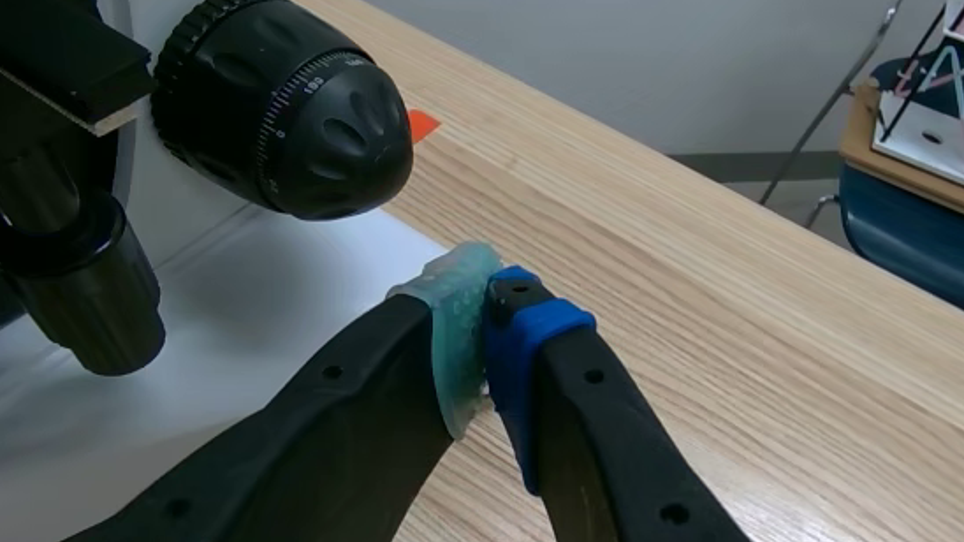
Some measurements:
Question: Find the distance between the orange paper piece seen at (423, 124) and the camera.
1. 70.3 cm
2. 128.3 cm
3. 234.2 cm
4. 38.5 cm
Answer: 4.

